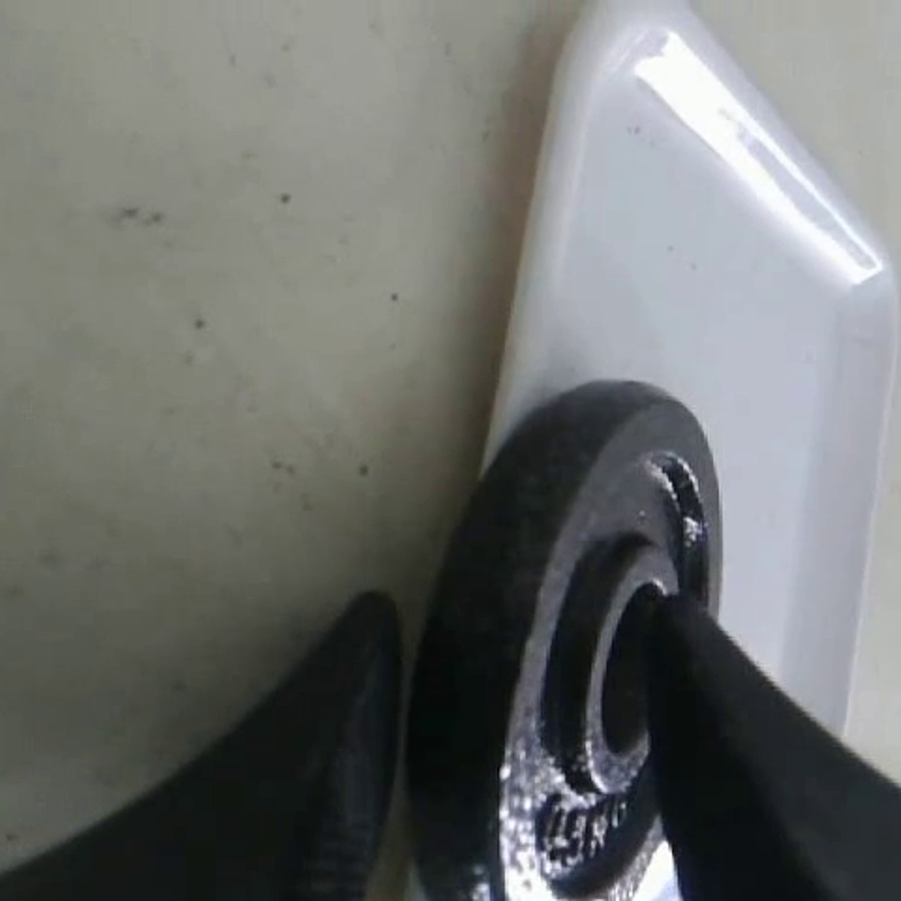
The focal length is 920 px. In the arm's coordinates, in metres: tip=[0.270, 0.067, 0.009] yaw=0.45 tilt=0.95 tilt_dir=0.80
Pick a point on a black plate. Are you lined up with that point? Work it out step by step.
Black plate: pixel (547, 733)
Where the gripper would land if lowered straight down: (524, 652)
Error right in the image ≈ 0.009 m
Error up in the image ≈ -0.014 m
Image right, in the arm's axes = (cos(yaw), sin(yaw)) = (cos(0.45), sin(0.45)) = (0.900, 0.435)
Image up, in the arm's axes = (-sin(yaw), cos(yaw)) = (-0.435, 0.900)
Move = error right × image right + error up × image up = 0.009 × (0.900, 0.435) + (-0.014) × (-0.435, 0.900) = (0.014, -0.009) m
Goal = tip + move = (0.270, 0.067) + (0.014, -0.009) = (0.284, 0.058) m
Length of the move = √(0.014² + (-0.009)²) = 0.017 m
Lined up (within 0.02 m)? 0.017 < 0.02, so yes
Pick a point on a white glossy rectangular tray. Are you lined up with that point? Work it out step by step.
White glossy rectangular tray: pixel (734, 318)
Where the gripper would land if lowered straight down: (524, 652)
Error right in the image ≈ 0.118 m
Error up in the image ≈ 0.049 m
Image right, in the arm's axes = (cos(yaw), sin(yaw)) = (cos(0.45), sin(0.45)) = (0.900, 0.435)
Image up, in the arm's axes = (-sin(yaw), cos(yaw)) = (-0.435, 0.900)
Move = error right × image right + error up × image up = 0.118 × (0.900, 0.435) + 0.049 × (-0.435, 0.900) = (0.085, 0.095) m
Goal = tip + move = (0.270, 0.067) + (0.085, 0.095) = (0.355, 0.162) m
Length of the move = √(0.085² + 0.095²) = 0.127 m
Lined up (within 0.02 m)? 0.127 ≥ 0.02, so no
